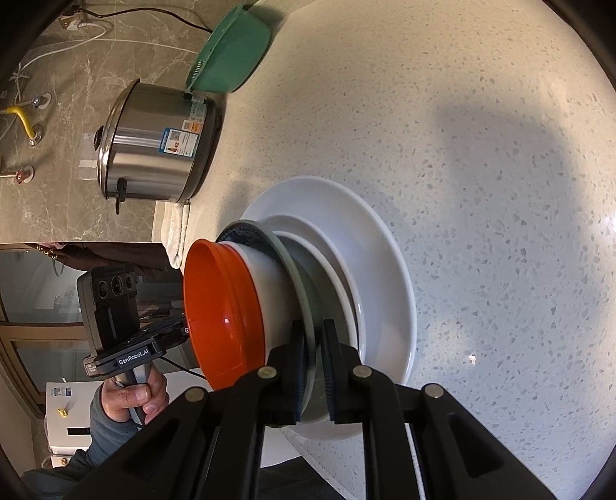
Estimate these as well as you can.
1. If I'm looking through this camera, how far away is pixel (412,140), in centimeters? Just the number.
13.1
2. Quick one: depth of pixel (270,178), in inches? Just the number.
9.7
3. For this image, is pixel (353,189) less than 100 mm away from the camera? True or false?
false
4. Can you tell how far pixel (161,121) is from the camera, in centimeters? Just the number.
28.9
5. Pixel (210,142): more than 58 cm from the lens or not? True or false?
false
